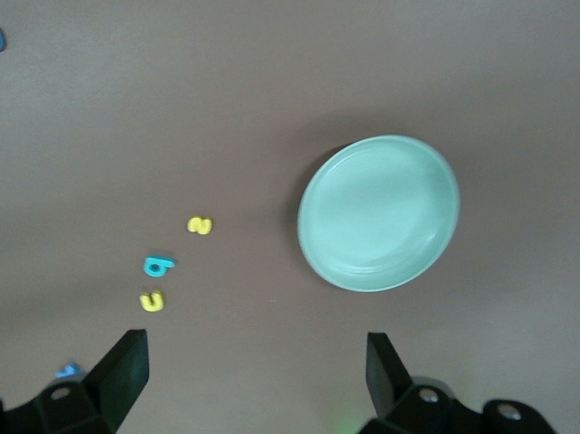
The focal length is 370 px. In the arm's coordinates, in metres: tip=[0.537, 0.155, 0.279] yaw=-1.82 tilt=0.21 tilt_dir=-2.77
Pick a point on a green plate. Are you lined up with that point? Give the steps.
Green plate: at (377, 214)
Going straight down, the gripper lands at: (243, 188)
Gap right in the picture ≈ 0.165 m
Gap up in the picture ≈ -0.041 m
Picture right, in the arm's axes = (cos(yaw), sin(yaw)) = (cos(-1.82), sin(-1.82)) = (-0.247, -0.969)
Picture up, in the arm's axes = (-sin(yaw), cos(yaw)) = (0.969, -0.247)
Move = gap right × picture right + gap up × picture up = 0.165 × (-0.247, -0.969) + (-0.041) × (0.969, -0.247) = (-0.080, -0.150) m
New position = tip + move = (0.537, 0.155) + (-0.080, -0.150) = (0.457, 0.005) m
Length of the move = √((-0.080)² + (-0.150)²) = 0.170 m
Lined up (within 0.02 m)? 0.170 ≥ 0.02, so no
